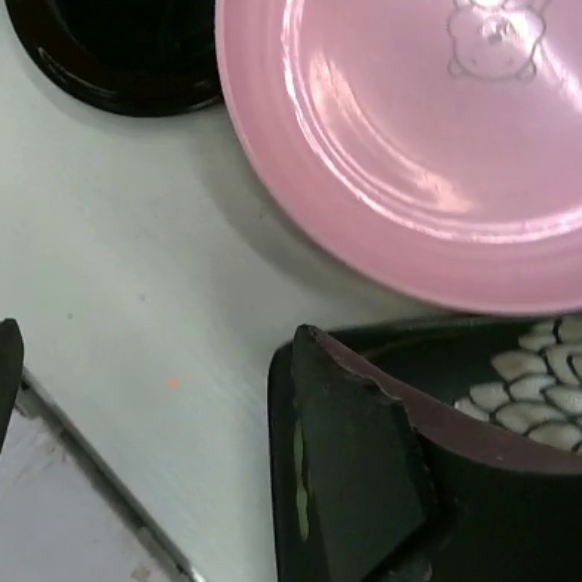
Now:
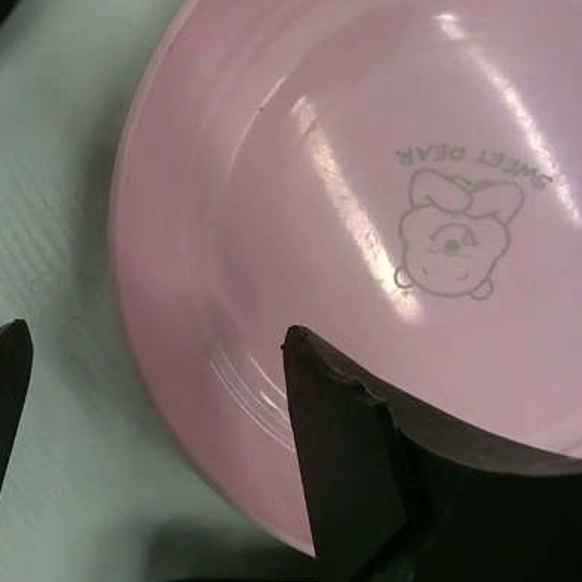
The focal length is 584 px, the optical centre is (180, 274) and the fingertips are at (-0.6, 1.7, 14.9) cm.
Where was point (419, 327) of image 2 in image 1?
[472, 109]
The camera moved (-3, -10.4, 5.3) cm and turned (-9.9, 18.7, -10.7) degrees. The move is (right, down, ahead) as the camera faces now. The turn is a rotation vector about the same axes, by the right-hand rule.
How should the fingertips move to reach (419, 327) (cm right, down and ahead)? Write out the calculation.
In image 1: (472, 109)
Lens distortion: small
Without the rotation = (472, 109) rotated by (9.9, -18.7, 10.7) degrees = (303, 57)
Shift in y = 57 - 327 = -270 px
Pixels from centre = 57 - 274 = -217 px
Depth = (focal length · move down - pixels from centre · move ahead) / shift = (584 · (-10.4) - (-217) · 5.3) / (-270) = (-6073.6 - (-1150.1)) / (-270) = -4923.5 / (-270) = 18.2 cm
Right of the camera = (x - centre x) · depth / focal length = (419 - 180) · 18.2 / 584 = 7.4 cm
Down from the camera = (y - centre y) · depth / focal length = (327 - 274) · 18.2 / 584 = 1.7 cm
From the fingertips = (right, down, depth) - fingertips = (7.4, 1.7, 18.2) - (-0.6, 1.7, 14.9) = (8.0, 0.0, 3.3) cm
Between the fingers? no
